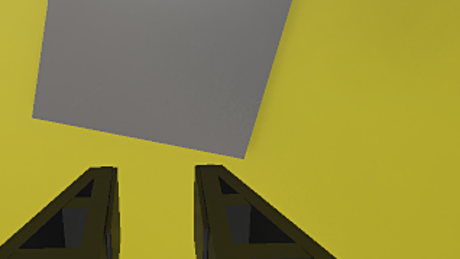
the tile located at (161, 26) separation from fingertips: 9.7 cm
